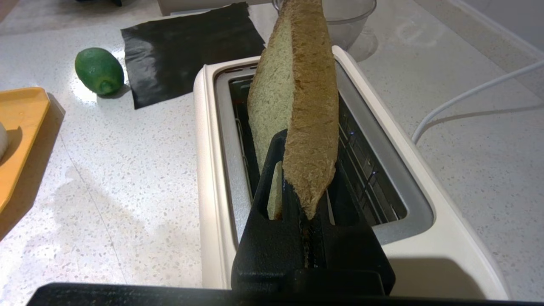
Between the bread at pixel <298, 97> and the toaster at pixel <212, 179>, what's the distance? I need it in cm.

6.8 centimetres

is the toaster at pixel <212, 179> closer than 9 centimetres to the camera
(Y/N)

N

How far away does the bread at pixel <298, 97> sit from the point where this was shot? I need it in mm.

96 millimetres

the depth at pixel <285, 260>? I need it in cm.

7.2 centimetres

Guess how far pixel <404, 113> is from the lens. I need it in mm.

402 millimetres

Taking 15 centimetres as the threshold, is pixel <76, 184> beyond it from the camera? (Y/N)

Y

